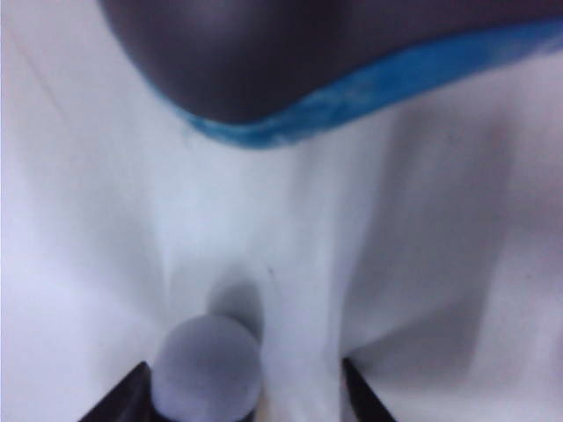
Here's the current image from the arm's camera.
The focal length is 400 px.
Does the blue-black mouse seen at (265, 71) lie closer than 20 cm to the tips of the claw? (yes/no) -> yes
